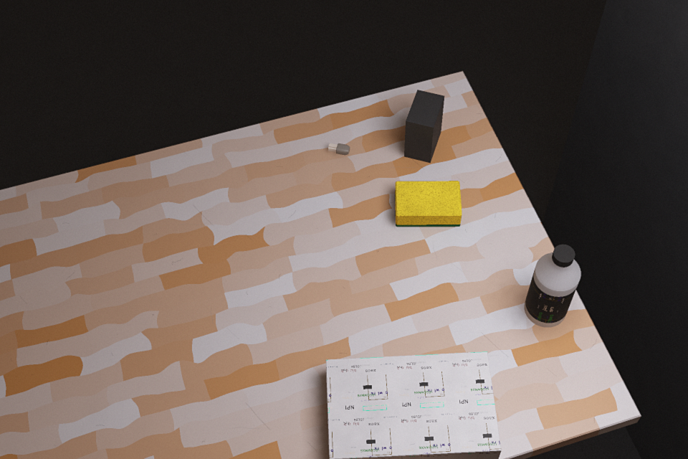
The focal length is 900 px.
**nearer the camera? the point at (391, 434) or the box near (423, 125)
Tell me briefly.**
The point at (391, 434) is the nearer one.

**nearer the camera? the plug near (339, 148) or the bottle near (552, 287)
Tell me briefly.**
The bottle is the nearer one.

**nearer the camera? the sponge near (428, 204) or the point at (546, 457)
Tell me briefly.**
The sponge near (428, 204) is the nearer one.

**nearer the camera? the point at (419, 219) or the point at (432, 413)
Tell me briefly.**
The point at (432, 413) is the nearer one.

**Guess how far the point at (345, 409) is from the lens. Tell me briefly.**
Roughly 128 cm.

**Depth of the point at (406, 413) from the viewer? Tell me briefly.**
Roughly 127 cm.

**Please tell me the depth of the point at (404, 319) as seen from the camera. Tell me briefly.**
About 140 cm.

**How far would I have to move to get from the plug near (339, 148) to the box near (423, 125) in a straight line? Tell me briefly.**
About 17 cm, straight-line.

